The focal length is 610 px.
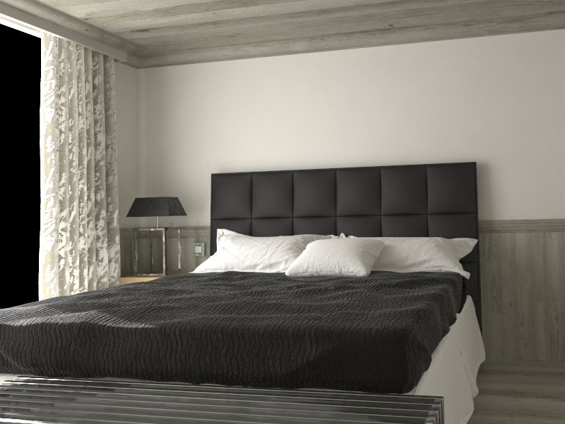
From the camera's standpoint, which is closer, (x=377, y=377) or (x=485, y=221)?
(x=377, y=377)

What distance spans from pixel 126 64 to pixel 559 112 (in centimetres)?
397

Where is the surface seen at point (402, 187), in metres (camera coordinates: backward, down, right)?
(-5.02, -0.21, 1.00)

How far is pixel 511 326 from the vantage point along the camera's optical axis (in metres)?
4.82

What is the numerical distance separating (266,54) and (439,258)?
2532 millimetres

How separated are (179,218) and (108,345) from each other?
3261mm

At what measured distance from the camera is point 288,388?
246 cm

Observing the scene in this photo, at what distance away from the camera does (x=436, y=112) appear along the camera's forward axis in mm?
5044

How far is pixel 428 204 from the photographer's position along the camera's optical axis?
195 inches

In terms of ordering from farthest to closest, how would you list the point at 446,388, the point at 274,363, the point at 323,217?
the point at 323,217
the point at 446,388
the point at 274,363

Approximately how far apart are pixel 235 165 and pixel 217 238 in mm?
700

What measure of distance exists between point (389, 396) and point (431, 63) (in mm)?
3568

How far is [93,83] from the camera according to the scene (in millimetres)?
5390

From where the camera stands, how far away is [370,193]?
5.13m

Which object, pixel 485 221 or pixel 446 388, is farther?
pixel 485 221

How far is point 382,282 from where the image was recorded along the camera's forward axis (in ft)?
11.9

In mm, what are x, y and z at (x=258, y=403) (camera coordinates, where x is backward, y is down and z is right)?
(-2242, 687, -81)

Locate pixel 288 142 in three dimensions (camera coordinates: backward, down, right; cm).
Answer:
(-555, -64, 5)

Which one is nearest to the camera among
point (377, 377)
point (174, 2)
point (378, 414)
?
point (378, 414)

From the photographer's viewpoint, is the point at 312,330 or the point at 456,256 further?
the point at 456,256

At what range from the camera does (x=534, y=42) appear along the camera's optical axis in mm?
4740

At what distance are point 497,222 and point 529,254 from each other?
0.36 meters

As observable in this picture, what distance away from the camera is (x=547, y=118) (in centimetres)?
471
